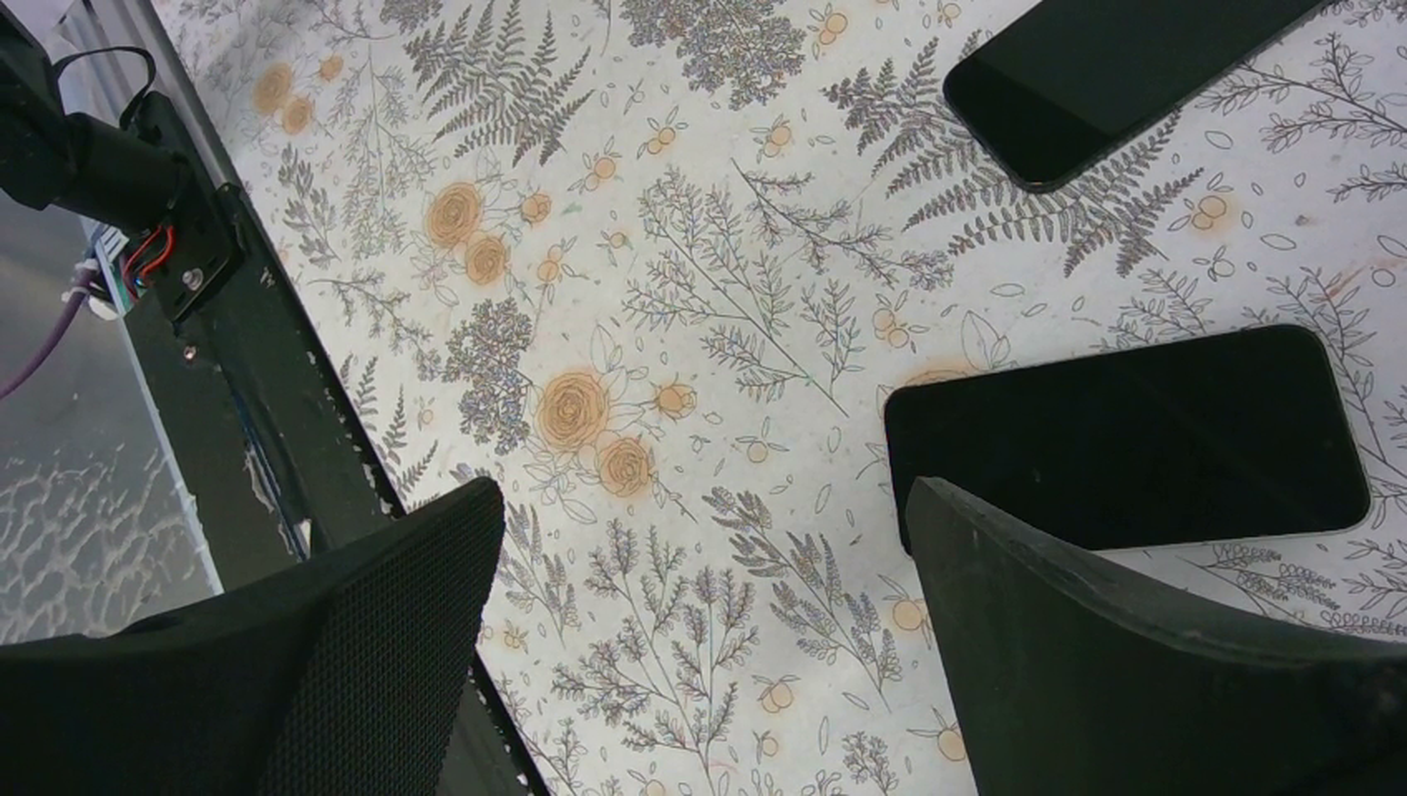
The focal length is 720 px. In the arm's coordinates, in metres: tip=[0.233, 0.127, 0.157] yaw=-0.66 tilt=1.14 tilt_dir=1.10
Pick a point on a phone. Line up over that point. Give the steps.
Phone: at (1175, 443)
Where the gripper would land: (854, 533)
Error right in the image ≈ 0.115 m
Error up in the image ≈ 0.027 m
Image right, in the arm's axes = (cos(yaw), sin(yaw)) = (cos(-0.66), sin(-0.66)) = (0.790, -0.613)
Image up, in the arm's axes = (-sin(yaw), cos(yaw)) = (0.613, 0.790)
Move = error right * image right + error up * image up = 0.115 * (0.790, -0.613) + 0.027 * (0.613, 0.790) = (0.107, -0.049) m
New position = tip + move = (0.233, 0.127) + (0.107, -0.049) = (0.340, 0.078) m
Length of the move = sqrt(0.107^2 + (-0.049)^2) = 0.118 m
Lined up before the move (within 0.02 m)? 0.118 >= 0.02, so no
